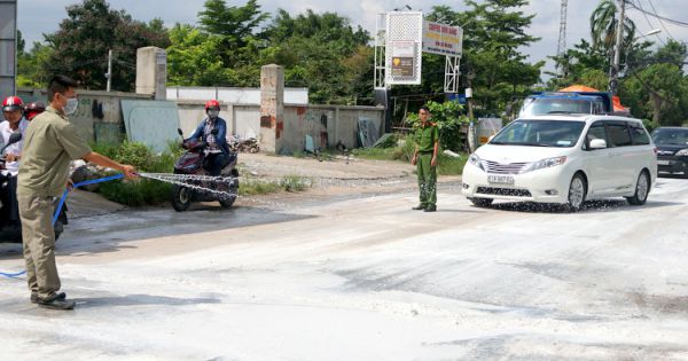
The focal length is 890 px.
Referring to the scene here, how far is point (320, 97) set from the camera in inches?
1975

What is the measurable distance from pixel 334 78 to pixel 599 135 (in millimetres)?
35449

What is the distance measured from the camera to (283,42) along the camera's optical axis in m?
68.9

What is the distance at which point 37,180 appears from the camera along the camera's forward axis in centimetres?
680

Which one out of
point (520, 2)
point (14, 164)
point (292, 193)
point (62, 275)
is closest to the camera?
point (62, 275)

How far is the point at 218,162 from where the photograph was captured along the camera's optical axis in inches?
573

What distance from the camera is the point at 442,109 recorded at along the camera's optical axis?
109ft

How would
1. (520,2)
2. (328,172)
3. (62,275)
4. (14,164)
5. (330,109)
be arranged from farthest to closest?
(520,2) > (330,109) > (328,172) > (14,164) > (62,275)

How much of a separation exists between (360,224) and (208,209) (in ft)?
10.2

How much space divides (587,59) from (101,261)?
2822 inches

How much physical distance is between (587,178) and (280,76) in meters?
15.0

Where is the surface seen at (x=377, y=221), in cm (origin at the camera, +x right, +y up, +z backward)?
(52, -63, -1348)

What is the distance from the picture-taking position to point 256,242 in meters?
11.0

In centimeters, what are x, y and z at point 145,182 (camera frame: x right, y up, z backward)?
(-334, -4, -1485)

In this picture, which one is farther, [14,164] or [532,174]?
[532,174]

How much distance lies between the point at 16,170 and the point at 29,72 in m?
72.5

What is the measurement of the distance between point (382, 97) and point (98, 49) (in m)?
31.2

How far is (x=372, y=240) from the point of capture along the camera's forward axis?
11.3m

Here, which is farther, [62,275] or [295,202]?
[295,202]

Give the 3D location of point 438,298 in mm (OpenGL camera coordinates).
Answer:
(825, -1030, -7719)

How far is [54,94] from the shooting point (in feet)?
22.7

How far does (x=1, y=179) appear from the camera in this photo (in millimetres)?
9453

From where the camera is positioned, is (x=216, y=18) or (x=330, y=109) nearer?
(x=330, y=109)
